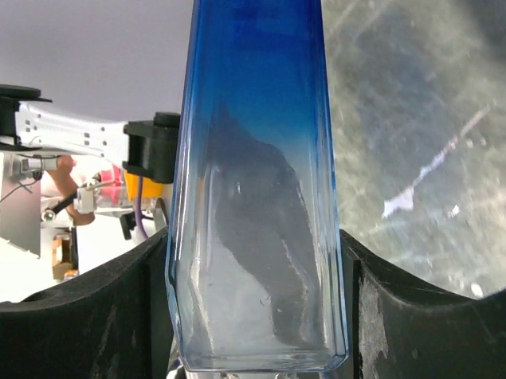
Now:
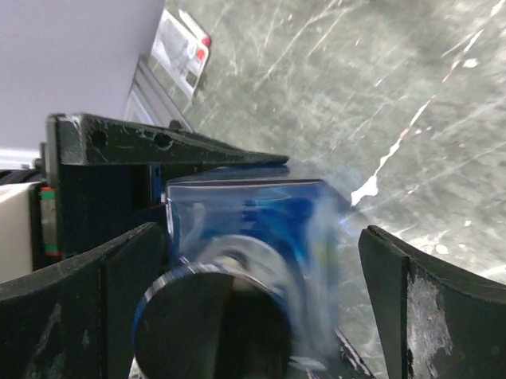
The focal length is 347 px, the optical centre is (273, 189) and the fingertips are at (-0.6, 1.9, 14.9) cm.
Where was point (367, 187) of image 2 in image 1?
[402, 199]
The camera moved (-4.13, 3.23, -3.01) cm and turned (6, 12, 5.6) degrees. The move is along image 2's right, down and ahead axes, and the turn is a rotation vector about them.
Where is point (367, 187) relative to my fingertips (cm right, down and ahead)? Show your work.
Match in image 1: (402, 199)
Lens distortion: small
Corrected for the turn = (402, 199) rotated by (-6, -12, -5.6) degrees = (327, 226)
Shift in x = 327 − 367 = -40 px
Pixels from centre = 327 − 273 = 54 px
Depth = (focal length × move right − pixels from centre × move ahead) / shift = (347 × (-4.13) − 54 × (-3.01)) / (-40) = (-1433.11 − (-162.54)) / (-40) = -1270.57 / (-40) = 31.8 cm
Right of the camera = (x − centre x) × depth / focal length = (367 − 273) × 31.8 / 347 = 8.6 cm
Down from the camera = (y − centre y) × depth / focal length = (187 − 189) × 31.8 / 347 = -0.2 cm
From the fingertips = (right, down, depth) − fingertips = (8.6, -0.2, 31.8) − (-0.6, 1.9, 14.9) = (9.2, -2.1, 16.9) cm
Between the fingers? no
